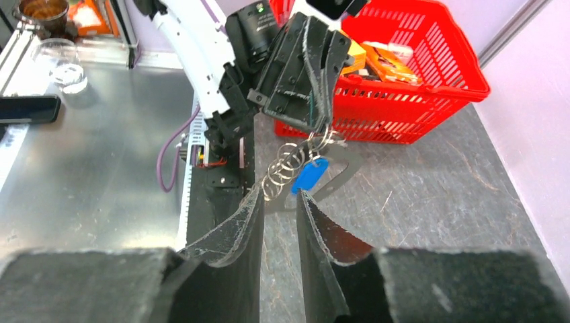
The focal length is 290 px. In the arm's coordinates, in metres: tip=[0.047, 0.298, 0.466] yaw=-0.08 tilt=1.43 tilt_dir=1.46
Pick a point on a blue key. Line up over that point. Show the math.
Blue key: at (313, 171)
Going straight down, the gripper lands at: (241, 297)
Offset right in the picture ~ 0.038 m
Offset up in the picture ~ 0.052 m
Picture right, in the arm's axes = (cos(yaw), sin(yaw)) = (cos(-0.08), sin(-0.08)) = (0.997, -0.080)
Picture up, in the arm's axes = (-sin(yaw), cos(yaw)) = (0.080, 0.997)
Move = offset right * picture right + offset up * picture up = 0.038 * (0.997, -0.080) + 0.052 * (0.080, 0.997) = (0.042, 0.049) m
Goal = tip + move = (0.047, 0.298) + (0.042, 0.049) = (0.089, 0.347) m
Distance to move = sqrt(0.042**2 + 0.049**2) = 0.065 m
Lined up before the move (within 0.02 m)? 0.065 >= 0.02, so no
